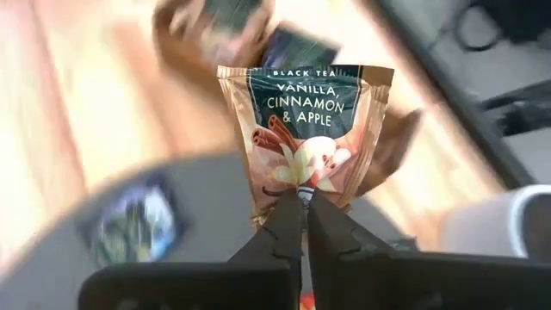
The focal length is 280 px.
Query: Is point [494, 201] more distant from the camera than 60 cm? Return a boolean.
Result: False
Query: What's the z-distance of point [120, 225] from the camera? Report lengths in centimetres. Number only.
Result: 22.1
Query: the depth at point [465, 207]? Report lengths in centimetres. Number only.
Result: 27.1
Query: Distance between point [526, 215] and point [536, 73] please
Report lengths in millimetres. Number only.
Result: 2054
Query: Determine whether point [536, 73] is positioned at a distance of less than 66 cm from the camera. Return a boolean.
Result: False
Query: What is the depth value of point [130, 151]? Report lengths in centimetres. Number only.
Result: 25.1
